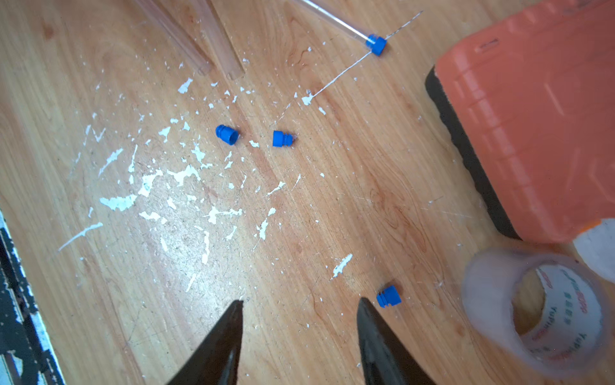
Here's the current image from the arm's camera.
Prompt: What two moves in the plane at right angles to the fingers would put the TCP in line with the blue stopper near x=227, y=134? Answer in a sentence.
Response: The move is 79mm to the left and 34mm up.

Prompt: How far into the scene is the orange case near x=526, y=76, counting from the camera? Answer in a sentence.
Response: It's 194mm away.

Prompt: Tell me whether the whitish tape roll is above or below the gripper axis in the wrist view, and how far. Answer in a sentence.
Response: Offset is 124mm down.

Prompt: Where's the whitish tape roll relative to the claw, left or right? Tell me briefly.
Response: Right, I think.

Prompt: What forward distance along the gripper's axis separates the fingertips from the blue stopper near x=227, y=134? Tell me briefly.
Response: 162mm in the pointing direction.

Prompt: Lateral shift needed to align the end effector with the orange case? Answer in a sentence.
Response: It comes to 202mm to the right.

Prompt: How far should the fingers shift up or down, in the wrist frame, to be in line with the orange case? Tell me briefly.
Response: Approximately 85mm up.

